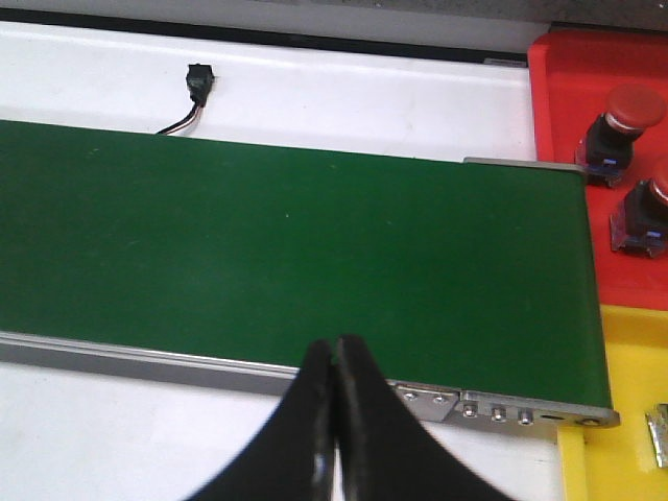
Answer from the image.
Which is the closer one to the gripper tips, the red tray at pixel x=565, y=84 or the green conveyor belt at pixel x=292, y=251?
Go with the green conveyor belt.
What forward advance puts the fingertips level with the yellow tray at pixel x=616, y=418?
About 11.0 cm along the axis.
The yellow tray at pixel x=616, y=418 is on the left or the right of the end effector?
Confirmed: right.
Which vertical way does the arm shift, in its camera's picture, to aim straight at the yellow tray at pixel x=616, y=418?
Down, as the camera sees it.
